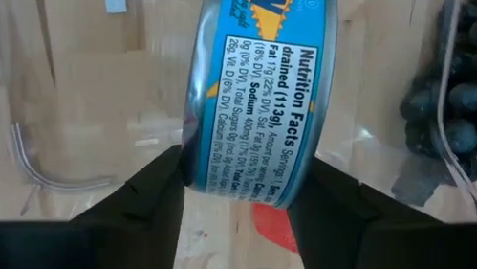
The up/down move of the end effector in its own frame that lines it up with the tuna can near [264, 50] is 4cm up.
